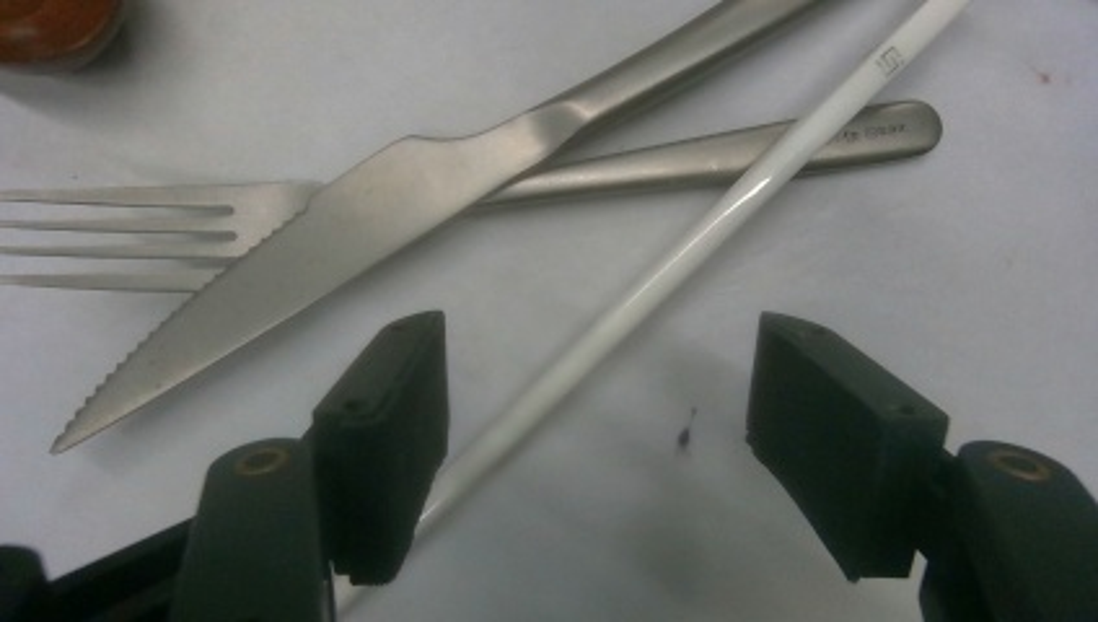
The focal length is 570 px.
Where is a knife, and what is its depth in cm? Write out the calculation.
Location: (425, 177)
Edges: (391, 147), (438, 225)
Apparent size = sqrt((438 - 391)^2 + (225 - 147)^2) = 91 px
Actual size ≈ 1.9 cm
Distance = focal length * actual size / apparent size = 570 * 1.9 / 91 = 11.9 cm
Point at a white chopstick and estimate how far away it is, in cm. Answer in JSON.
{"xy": [775, 167], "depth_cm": 12.5}
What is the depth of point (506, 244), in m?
0.126
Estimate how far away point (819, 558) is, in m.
0.120
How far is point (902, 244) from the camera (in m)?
0.125
